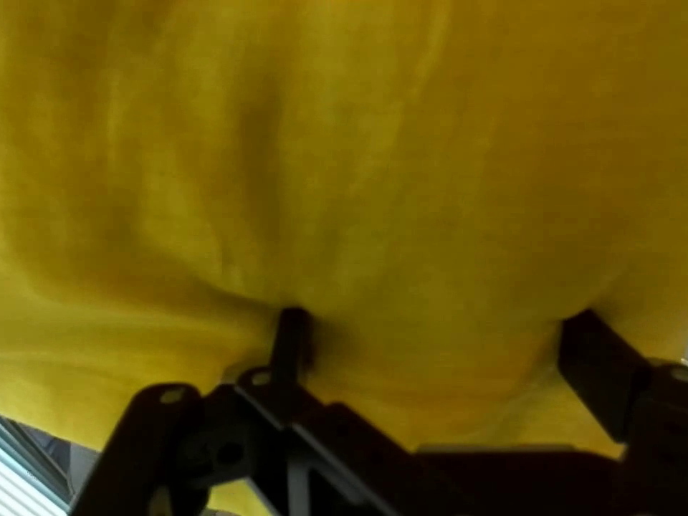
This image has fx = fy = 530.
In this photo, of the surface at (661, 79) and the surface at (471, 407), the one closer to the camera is the surface at (661, 79).
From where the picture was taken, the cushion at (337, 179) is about 0.127m away.
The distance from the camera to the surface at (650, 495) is 0.074m.
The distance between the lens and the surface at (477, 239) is 0.129m.
